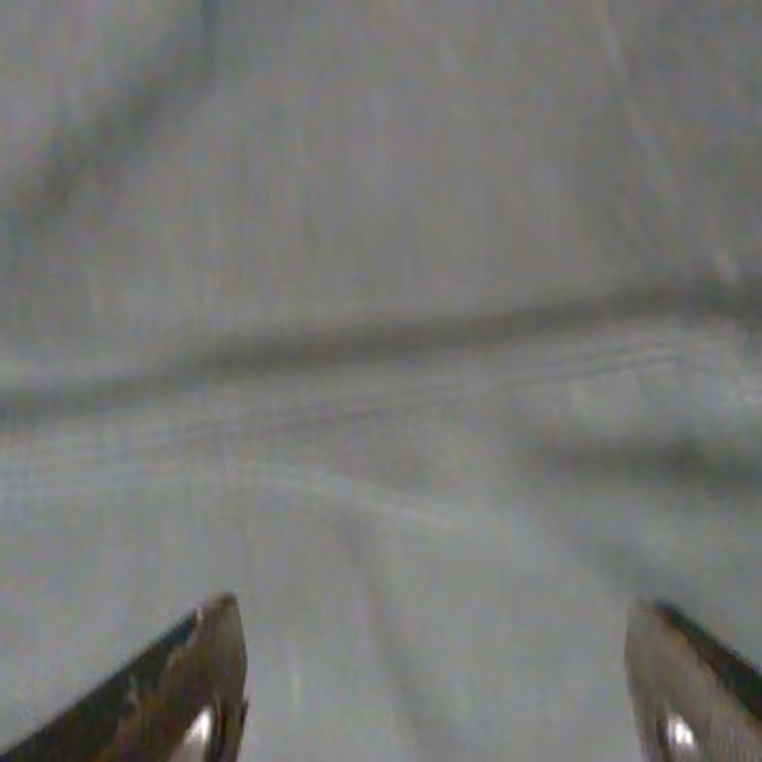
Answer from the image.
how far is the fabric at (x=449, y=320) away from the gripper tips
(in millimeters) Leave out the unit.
86

